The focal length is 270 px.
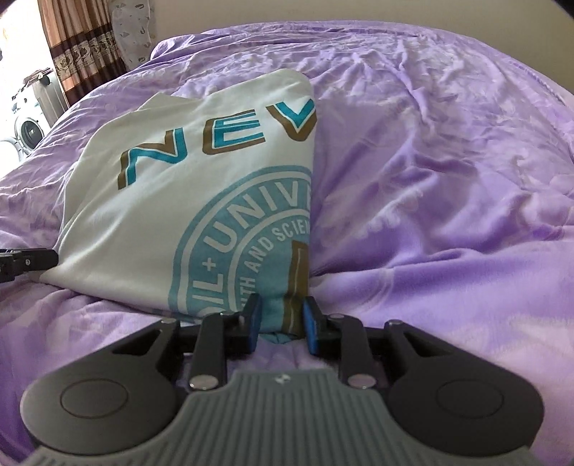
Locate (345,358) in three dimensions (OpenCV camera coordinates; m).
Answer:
(0.017, 0.032, 0.067)

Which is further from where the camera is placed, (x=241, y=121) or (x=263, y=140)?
(x=241, y=121)

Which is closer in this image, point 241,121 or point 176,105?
point 241,121

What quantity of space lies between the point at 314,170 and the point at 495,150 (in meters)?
0.22

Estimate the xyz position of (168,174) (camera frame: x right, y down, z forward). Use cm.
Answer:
(-8.6, -4.9, 18.1)

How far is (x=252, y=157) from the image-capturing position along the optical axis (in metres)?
0.18

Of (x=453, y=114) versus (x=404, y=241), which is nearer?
(x=404, y=241)

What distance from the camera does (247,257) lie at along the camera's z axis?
0.15m

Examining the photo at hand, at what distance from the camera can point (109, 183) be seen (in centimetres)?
19.0

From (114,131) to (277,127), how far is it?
0.663ft

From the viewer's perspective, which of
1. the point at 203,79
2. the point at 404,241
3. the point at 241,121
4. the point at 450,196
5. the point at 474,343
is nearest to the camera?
the point at 474,343

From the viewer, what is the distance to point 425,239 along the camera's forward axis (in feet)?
0.47

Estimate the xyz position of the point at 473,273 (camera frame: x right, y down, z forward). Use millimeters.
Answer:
(105, 18, 121)

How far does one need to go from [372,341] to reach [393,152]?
187 millimetres

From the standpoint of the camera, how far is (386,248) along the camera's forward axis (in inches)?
5.86

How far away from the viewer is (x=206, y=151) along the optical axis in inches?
7.81

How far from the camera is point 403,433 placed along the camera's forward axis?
0.125ft

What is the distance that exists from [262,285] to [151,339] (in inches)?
2.70

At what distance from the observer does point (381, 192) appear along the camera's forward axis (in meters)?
0.18

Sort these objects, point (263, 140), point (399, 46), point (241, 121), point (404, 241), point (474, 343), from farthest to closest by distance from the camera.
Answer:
point (399, 46) → point (241, 121) → point (263, 140) → point (404, 241) → point (474, 343)

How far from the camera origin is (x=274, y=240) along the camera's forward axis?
151 millimetres

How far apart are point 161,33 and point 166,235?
2.15 meters

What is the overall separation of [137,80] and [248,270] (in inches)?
22.23
